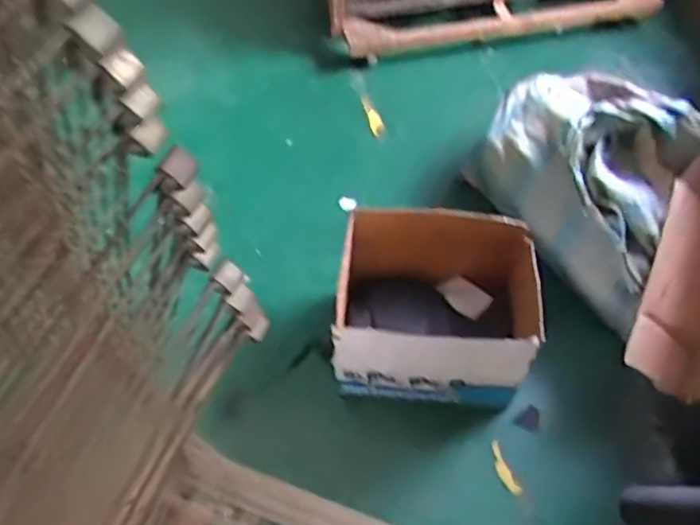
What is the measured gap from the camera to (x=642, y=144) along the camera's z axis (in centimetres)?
170.8

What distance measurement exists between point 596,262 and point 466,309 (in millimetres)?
355

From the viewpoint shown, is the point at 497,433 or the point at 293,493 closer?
the point at 293,493

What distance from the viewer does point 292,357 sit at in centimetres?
162.3

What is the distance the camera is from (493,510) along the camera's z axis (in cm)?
139.4

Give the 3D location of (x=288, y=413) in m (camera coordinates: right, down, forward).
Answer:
(-0.161, 0.394, 1.604)

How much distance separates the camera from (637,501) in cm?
69.1

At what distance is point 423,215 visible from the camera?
4.839 feet

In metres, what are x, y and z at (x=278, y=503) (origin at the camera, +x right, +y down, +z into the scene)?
(-0.148, 0.503, 1.278)

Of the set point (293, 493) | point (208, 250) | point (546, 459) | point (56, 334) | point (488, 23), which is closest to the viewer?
point (208, 250)

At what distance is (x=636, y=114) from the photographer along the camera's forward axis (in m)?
1.662

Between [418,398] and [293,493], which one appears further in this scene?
[418,398]

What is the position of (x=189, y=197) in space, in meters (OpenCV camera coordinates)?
(-0.120, -0.048, 0.458)

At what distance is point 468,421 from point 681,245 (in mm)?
669

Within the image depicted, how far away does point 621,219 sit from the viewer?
59.39 inches

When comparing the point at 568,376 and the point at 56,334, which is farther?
the point at 568,376

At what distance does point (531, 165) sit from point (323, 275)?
680mm

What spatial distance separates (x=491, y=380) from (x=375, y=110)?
1.327 m

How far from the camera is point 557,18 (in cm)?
251.6

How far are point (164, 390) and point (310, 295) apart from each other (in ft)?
3.925

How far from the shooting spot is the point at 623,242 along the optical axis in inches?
59.03

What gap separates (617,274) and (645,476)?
47.9 centimetres

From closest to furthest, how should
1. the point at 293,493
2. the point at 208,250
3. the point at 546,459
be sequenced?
the point at 208,250 → the point at 293,493 → the point at 546,459
